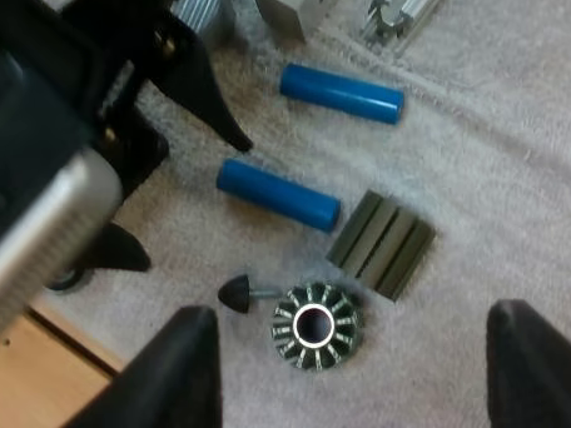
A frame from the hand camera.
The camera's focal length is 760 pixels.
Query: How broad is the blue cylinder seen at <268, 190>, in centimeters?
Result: Somewhere near 1.6 cm.
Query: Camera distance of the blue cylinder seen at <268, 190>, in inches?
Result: 15.4 in, roughly.
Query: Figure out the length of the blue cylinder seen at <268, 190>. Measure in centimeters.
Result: Around 6.6 cm long.
